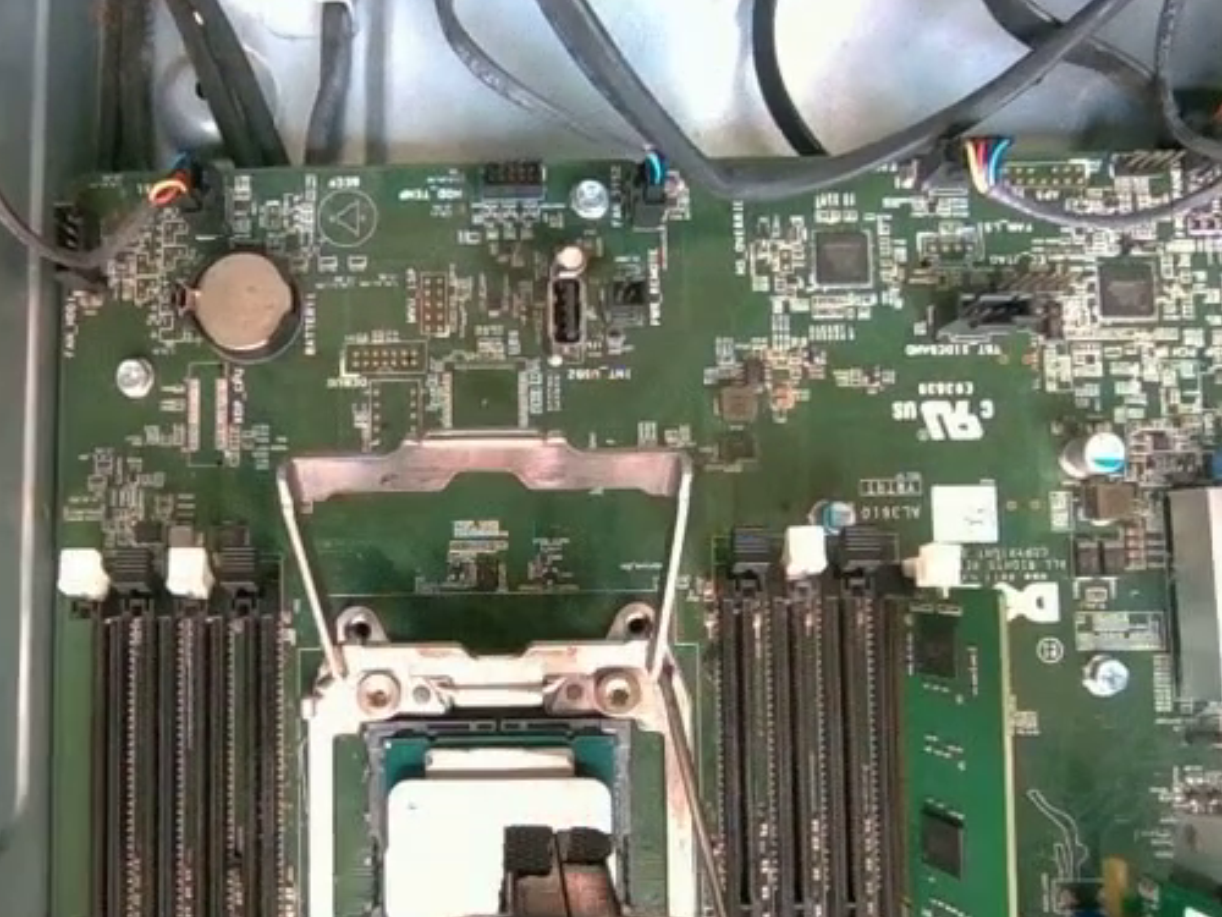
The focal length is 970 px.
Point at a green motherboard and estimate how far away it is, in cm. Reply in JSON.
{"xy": [450, 414], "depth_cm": 19.8}
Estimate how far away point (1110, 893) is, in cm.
18.0
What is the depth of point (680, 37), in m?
0.216
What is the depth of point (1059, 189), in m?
0.199
